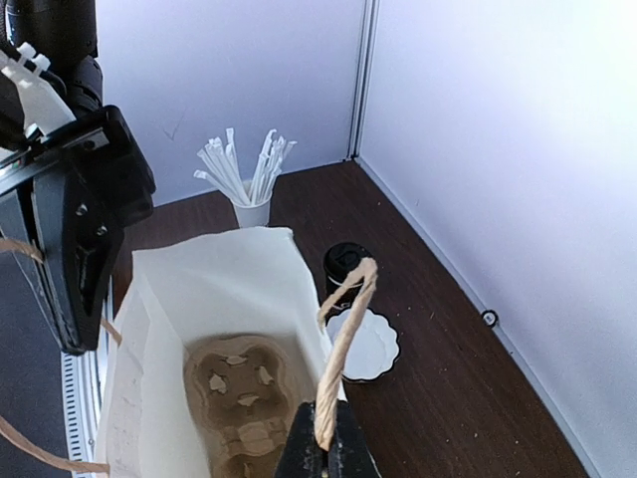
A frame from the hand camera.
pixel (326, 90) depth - 34 inches
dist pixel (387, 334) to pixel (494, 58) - 21 inches
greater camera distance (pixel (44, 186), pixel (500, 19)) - pixel (500, 19)
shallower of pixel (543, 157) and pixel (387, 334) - pixel (543, 157)
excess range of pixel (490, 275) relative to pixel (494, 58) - 6 inches
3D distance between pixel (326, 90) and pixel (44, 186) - 33 inches
